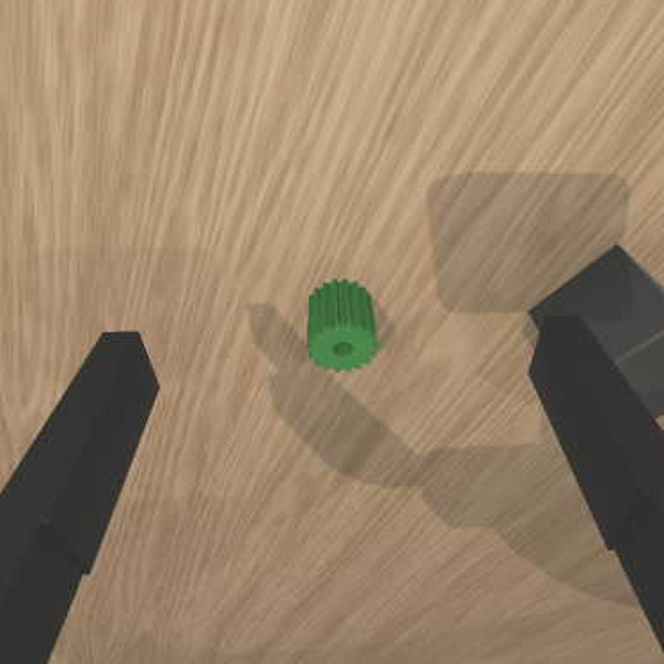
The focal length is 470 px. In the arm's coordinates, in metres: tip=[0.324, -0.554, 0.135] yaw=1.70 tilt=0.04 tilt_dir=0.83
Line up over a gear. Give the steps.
Gear: at (341, 322)
Going straight down, the gripper lands at: (336, 233)
Error right in the image ≈ 0.001 m
Error up in the image ≈ -0.019 m
Image right, in the arm's axes = (cos(yaw), sin(yaw)) = (cos(1.70), sin(1.70)) = (-0.129, 0.992)
Image up, in the arm's axes = (-sin(yaw), cos(yaw)) = (-0.992, -0.129)
Move = error right × image right + error up × image up = 0.001 × (-0.129, 0.992) + (-0.019) × (-0.992, -0.129) = (0.019, 0.003) m
New position = tip + move = (0.324, -0.554) + (0.019, 0.003) = (0.343, -0.551) m
Length of the move = √(0.019² + 0.003²) = 0.019 m
Lined up before the move (within 0.02 m)? 0.019 < 0.02, so yes
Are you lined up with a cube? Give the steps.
Cube: at (641, 331)
Going straight down, the gripper lands at: (336, 233)
Error right in the image ≈ 0.088 m
Error up in the image ≈ -0.018 m
Image right, in the arm's axes = (cos(yaw), sin(yaw)) = (cos(1.70), sin(1.70)) = (-0.129, 0.992)
Image up, in the arm's axes = (-sin(yaw), cos(yaw)) = (-0.992, -0.129)
Move = error right × image right + error up × image up = 0.088 × (-0.129, 0.992) + (-0.018) × (-0.992, -0.129) = (0.007, 0.090) m
New position = tip + move = (0.324, -0.554) + (0.007, 0.090) = (0.331, -0.464) m
Length of the move = √(0.007² + 0.090²) = 0.090 m
Lined up (within 0.02 m)? 0.090 ≥ 0.02, so no
